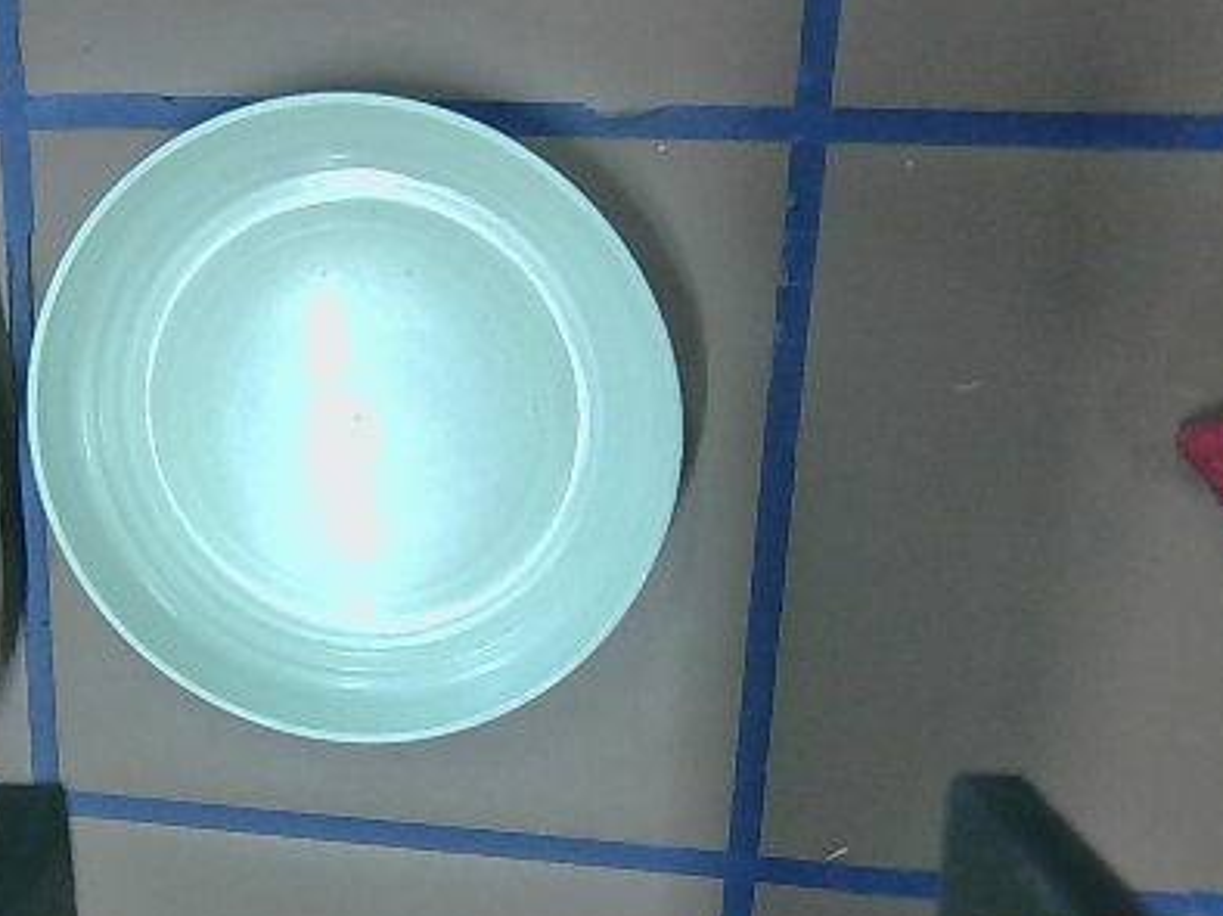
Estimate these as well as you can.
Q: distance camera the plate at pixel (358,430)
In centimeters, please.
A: 44.9 cm.
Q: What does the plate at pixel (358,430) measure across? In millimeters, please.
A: Probably around 197 mm.
